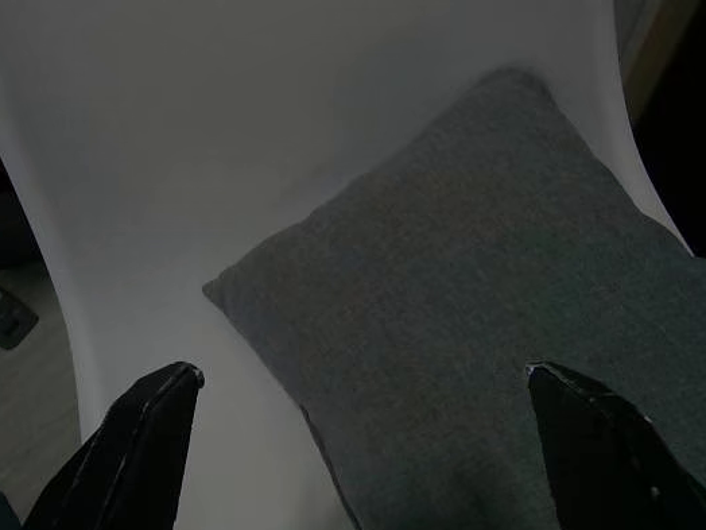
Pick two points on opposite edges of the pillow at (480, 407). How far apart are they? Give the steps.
Actual size ≈ 23.0 cm
Opposite edges: (346, 506), (687, 256)
Apparent size = sqrt((687 - 346)^2 + (506 - 256)^2) = 423 px
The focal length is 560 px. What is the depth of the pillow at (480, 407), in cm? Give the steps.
Depth = focal length * actual size / apparent size = 560 * 23.0 / 423 = 30.4 cm
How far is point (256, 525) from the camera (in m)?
0.39
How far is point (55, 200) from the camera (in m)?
0.36
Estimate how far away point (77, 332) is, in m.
0.42
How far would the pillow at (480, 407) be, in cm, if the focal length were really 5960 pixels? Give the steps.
Depth = focal length * actual size / apparent size = 5960 * 23.0 / 423 = 324.1 cm
